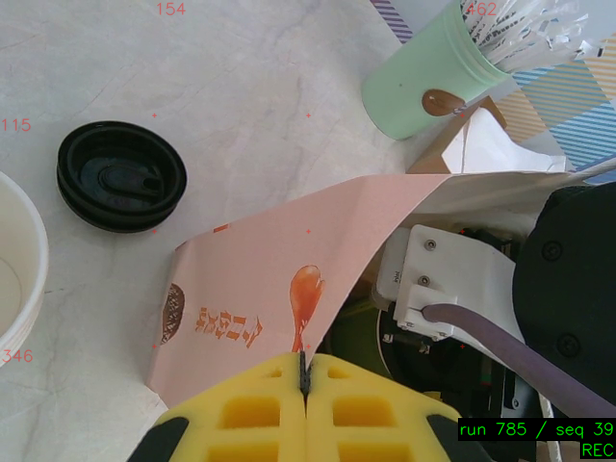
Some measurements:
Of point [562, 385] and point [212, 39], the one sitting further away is point [212, 39].
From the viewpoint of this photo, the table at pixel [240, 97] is 40.4 centimeters away.
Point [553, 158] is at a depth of 62.8 centimeters.
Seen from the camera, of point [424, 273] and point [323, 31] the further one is point [323, 31].
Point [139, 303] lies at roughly 29.8 centimeters from the camera.
